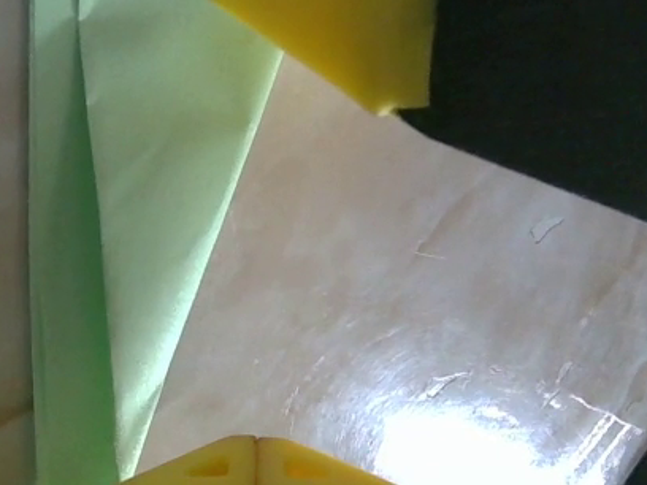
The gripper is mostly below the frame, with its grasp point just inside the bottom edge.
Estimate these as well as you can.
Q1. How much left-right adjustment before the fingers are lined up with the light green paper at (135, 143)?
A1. left 16 mm

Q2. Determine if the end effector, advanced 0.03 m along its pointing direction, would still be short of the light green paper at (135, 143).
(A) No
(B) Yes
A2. A

